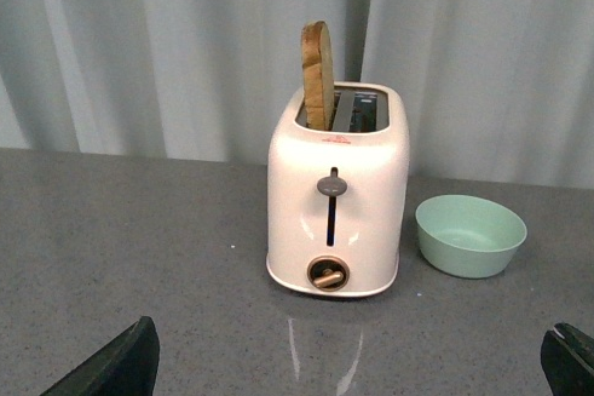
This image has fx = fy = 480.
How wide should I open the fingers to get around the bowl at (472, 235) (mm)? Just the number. 115
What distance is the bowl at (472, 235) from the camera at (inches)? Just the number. 23.1
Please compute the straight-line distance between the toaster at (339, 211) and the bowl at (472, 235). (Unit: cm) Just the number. 24.5
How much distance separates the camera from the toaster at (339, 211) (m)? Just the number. 0.416
